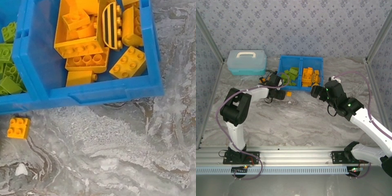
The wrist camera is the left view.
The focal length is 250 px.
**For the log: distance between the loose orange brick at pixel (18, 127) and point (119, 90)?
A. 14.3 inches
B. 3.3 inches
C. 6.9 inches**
C. 6.9 inches

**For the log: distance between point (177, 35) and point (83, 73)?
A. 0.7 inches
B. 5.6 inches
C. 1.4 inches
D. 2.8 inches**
B. 5.6 inches

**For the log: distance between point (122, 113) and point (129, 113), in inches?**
0.4 inches

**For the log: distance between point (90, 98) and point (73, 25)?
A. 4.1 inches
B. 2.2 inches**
A. 4.1 inches

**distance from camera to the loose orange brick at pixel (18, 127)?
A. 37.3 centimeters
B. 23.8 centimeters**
A. 37.3 centimeters

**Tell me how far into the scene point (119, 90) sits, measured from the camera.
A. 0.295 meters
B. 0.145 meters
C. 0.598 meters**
A. 0.295 meters

